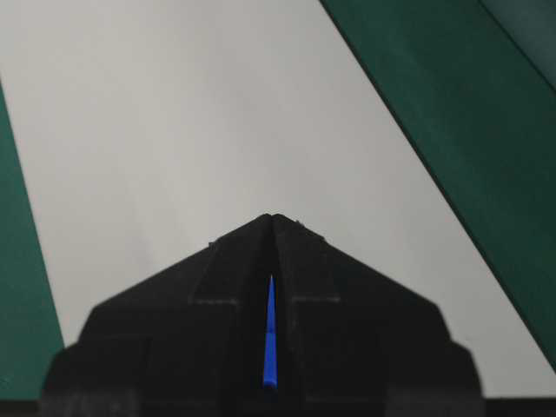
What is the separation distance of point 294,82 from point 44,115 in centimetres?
16.4

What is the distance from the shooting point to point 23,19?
40.2 cm

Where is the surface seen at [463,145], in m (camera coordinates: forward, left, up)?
(0.372, -0.125, 0.047)

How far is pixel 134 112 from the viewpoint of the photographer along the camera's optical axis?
0.36 m

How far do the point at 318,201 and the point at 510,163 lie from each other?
13.3cm

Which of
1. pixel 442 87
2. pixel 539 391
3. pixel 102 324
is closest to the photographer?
pixel 102 324

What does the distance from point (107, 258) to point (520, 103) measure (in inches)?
11.53

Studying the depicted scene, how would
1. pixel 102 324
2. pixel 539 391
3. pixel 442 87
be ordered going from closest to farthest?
pixel 102 324 → pixel 539 391 → pixel 442 87

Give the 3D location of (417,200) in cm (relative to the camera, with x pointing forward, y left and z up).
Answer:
(33.6, -8.5, 1.0)

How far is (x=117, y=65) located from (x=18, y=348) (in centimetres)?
19.5

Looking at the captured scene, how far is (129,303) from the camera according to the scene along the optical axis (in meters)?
0.09

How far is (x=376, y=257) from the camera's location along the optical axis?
0.32 meters

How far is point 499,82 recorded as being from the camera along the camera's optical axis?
15.68 inches

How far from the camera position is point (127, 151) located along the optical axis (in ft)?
1.15

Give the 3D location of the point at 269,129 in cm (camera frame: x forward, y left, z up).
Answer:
(36.0, 0.3, 5.6)

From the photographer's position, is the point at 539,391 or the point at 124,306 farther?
the point at 539,391

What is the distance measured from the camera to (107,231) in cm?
32.6

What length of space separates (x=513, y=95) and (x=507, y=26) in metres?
0.07

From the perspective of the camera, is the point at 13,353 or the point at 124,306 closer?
the point at 124,306

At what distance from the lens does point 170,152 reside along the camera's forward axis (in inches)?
13.83

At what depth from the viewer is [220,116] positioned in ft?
1.20

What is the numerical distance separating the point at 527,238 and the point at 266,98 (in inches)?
7.29
